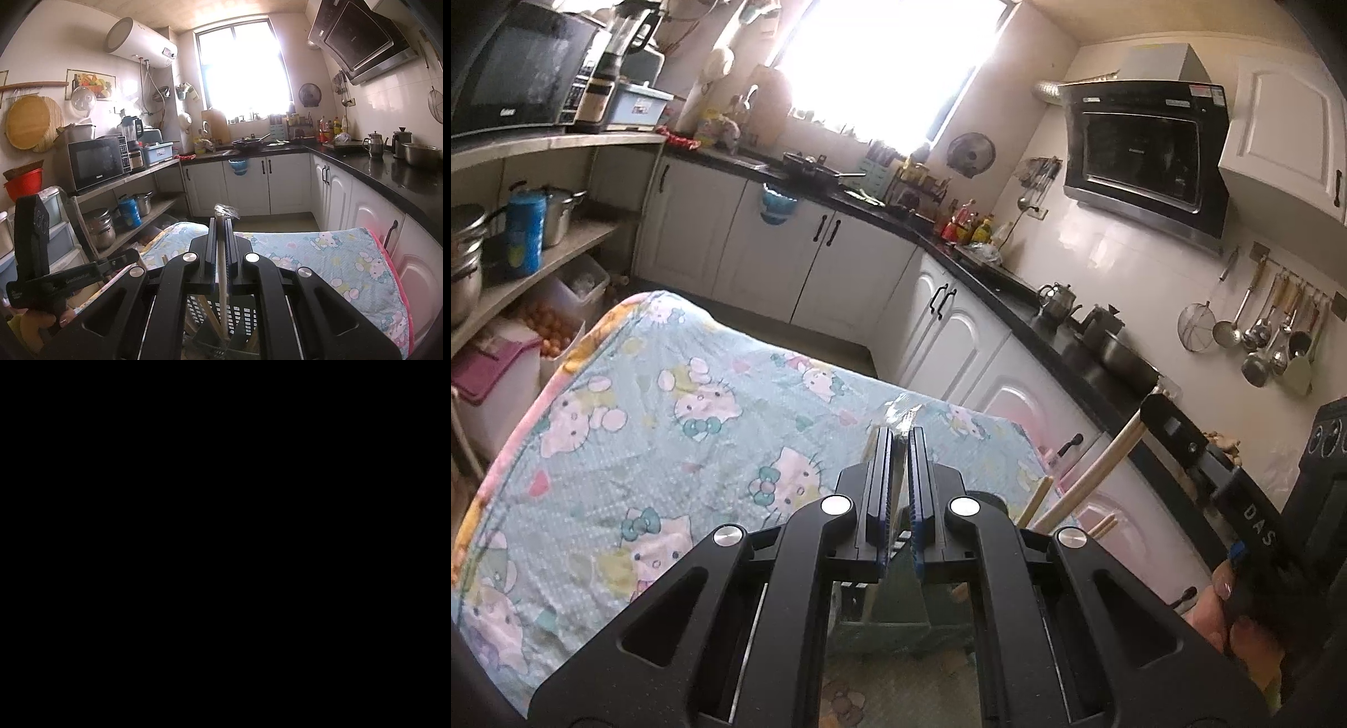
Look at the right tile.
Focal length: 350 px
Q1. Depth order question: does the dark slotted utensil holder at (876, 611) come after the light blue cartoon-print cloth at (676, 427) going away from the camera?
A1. no

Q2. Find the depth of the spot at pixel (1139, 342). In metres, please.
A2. 1.022 m

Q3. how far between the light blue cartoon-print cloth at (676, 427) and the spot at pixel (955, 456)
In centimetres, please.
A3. 40.0 cm

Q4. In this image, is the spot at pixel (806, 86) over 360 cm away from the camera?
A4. no

